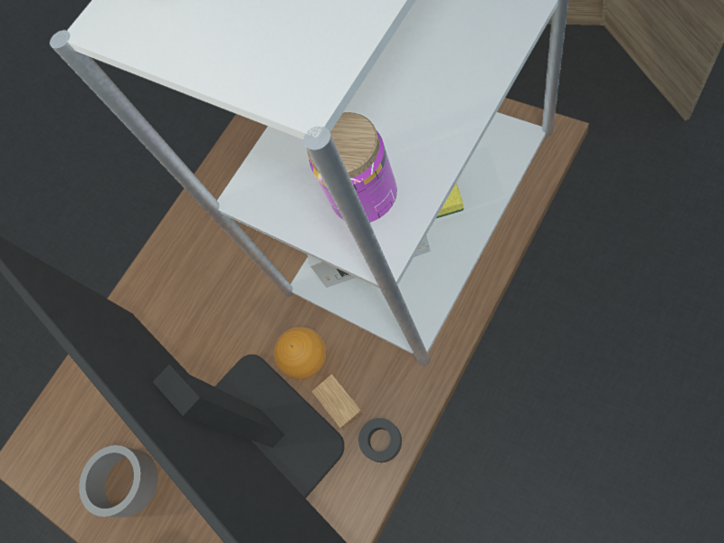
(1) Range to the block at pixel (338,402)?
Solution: 86.4 centimetres
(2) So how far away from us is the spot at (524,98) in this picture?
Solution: 186.8 centimetres
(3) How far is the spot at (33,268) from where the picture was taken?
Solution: 67.7 centimetres
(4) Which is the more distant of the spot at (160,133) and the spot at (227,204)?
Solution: the spot at (160,133)
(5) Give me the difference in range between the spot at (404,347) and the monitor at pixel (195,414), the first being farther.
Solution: 24.2 centimetres
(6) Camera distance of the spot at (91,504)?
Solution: 85.7 centimetres
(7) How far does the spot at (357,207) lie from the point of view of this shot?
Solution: 45.5 centimetres
